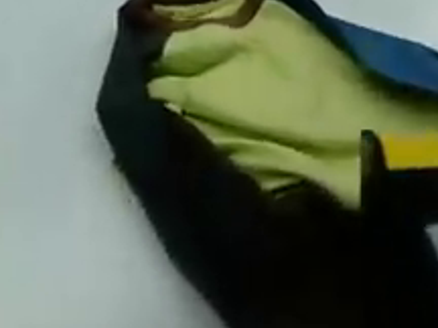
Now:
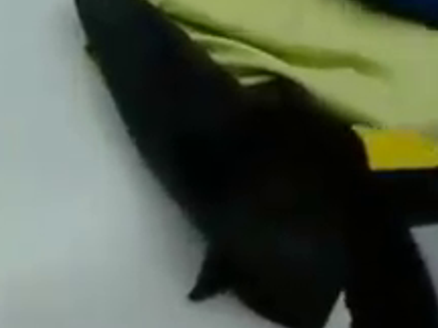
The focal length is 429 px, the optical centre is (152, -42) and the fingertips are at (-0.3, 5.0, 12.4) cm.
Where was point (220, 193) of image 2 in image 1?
[251, 295]
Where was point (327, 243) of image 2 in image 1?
[355, 317]
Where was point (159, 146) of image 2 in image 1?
[190, 254]
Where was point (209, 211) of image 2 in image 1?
[243, 315]
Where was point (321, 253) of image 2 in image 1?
[350, 327]
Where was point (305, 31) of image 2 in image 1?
[327, 117]
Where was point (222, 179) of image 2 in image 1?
[252, 279]
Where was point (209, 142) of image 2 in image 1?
[237, 242]
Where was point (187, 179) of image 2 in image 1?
[220, 285]
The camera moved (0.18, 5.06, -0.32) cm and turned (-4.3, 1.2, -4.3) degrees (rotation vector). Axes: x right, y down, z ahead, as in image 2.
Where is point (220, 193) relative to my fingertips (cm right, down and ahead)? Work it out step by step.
In image 1: (251, 295)
Lens distortion: too large to triangulate
Depth: about 16.7 cm
Right of the camera: about 3.0 cm
Down from the camera: about 10.4 cm
Offset = (right, down, depth) - fingertips = (3.0, 10.4, 16.7) - (-0.3, 5.0, 12.4) = (3.3, 5.4, 4.3) cm
Would the fingertips close on that exact spot? no
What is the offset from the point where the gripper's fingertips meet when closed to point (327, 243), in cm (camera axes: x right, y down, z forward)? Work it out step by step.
In image 1: (355, 317)
Lens distortion: too large to triangulate
Depth: about 14.0 cm
Right of the camera: about 7.4 cm
Down from the camera: about 12.1 cm
Offset = (right, down, depth) - fingertips = (7.4, 12.1, 14.0) - (-0.3, 5.0, 12.4) = (7.7, 7.1, 1.6) cm
Would the fingertips close on that exact spot? no
